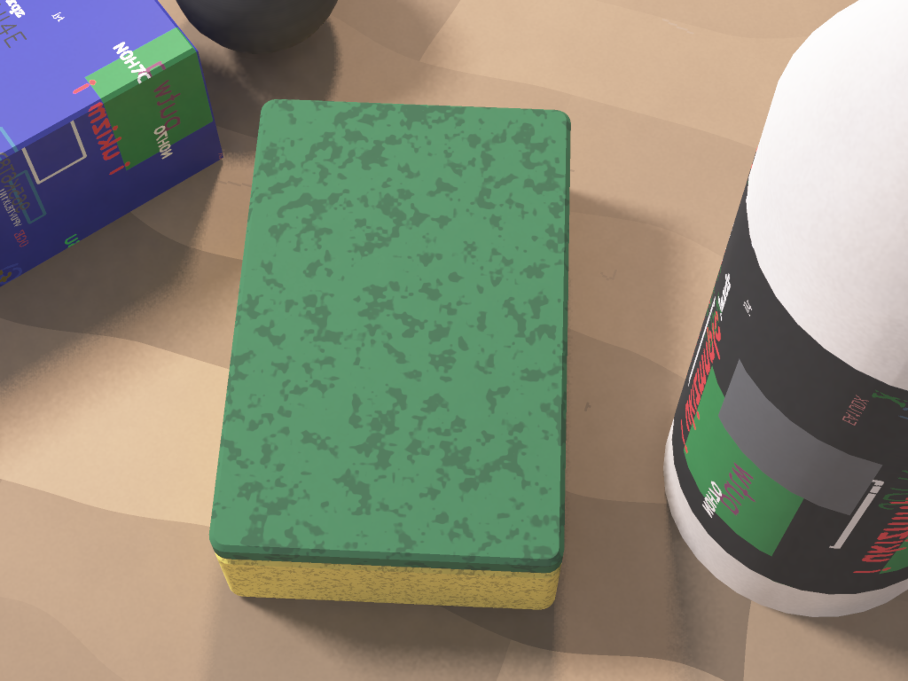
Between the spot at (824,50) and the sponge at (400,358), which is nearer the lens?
spot at (824,50)
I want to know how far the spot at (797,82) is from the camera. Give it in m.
0.21
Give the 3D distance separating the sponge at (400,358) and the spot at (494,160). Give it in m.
0.05
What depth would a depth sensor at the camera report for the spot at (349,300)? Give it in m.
0.30
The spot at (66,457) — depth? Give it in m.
0.32
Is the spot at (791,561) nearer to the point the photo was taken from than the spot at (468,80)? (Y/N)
Y
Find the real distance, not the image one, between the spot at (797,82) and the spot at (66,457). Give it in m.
0.18
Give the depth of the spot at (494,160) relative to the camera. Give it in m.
0.32
